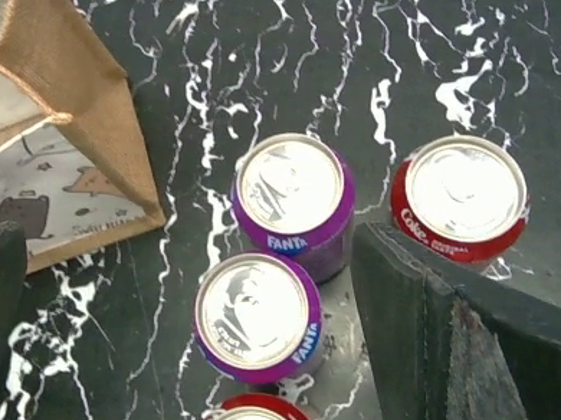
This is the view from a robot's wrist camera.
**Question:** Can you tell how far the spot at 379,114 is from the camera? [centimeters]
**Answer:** ~42.0 cm.

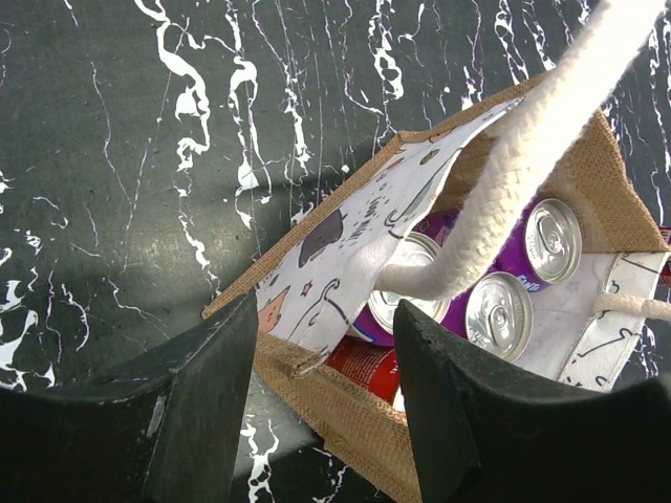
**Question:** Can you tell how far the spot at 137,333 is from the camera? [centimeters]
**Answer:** ~25.4 cm.

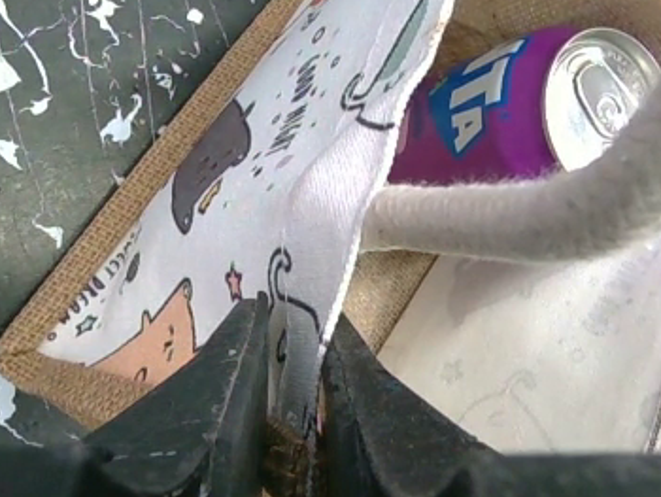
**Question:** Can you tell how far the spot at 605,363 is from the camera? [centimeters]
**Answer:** ~23.3 cm.

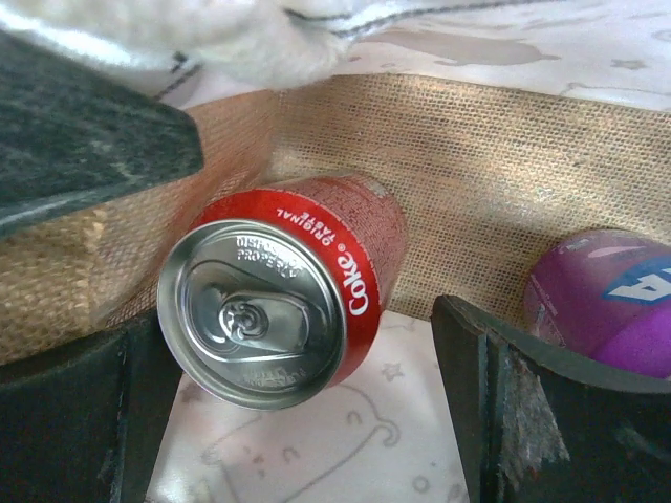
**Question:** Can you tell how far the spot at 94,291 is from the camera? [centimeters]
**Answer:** ~9.4 cm.

